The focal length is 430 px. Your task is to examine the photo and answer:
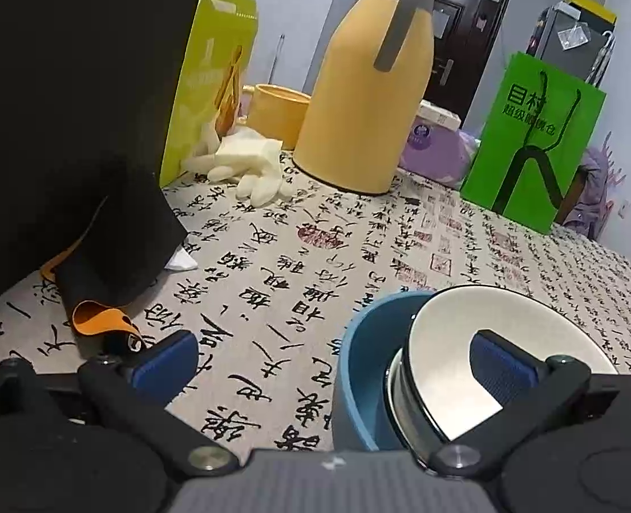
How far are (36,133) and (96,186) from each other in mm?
87

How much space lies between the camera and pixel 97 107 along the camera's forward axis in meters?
0.25

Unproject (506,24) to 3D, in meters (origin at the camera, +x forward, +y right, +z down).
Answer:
(4.084, 2.218, -2.691)

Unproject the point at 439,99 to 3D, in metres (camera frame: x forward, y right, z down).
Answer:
(4.721, 1.482, -1.872)

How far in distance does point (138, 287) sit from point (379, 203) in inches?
14.73

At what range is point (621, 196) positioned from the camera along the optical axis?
74.60 inches

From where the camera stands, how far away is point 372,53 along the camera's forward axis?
471mm

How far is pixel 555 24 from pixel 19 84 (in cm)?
353.7

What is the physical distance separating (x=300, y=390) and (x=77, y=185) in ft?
0.67

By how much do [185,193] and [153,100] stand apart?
0.11 metres

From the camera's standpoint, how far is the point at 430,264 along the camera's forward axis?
0.44m

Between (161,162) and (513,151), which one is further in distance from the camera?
(513,151)

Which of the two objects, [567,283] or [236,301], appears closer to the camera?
[236,301]

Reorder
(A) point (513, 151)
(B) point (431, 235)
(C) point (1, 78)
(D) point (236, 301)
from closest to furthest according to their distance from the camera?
1. (C) point (1, 78)
2. (D) point (236, 301)
3. (B) point (431, 235)
4. (A) point (513, 151)

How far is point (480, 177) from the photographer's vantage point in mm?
696

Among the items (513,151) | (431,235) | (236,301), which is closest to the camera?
(236,301)

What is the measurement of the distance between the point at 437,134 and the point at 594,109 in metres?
0.29

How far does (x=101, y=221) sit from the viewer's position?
0.28m

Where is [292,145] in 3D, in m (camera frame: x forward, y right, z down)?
(0.630, -0.036, -0.168)

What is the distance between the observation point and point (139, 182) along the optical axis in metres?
0.31

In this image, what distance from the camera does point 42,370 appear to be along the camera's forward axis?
0.19m

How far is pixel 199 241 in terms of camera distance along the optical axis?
34.7 cm

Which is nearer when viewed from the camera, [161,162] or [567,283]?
[161,162]
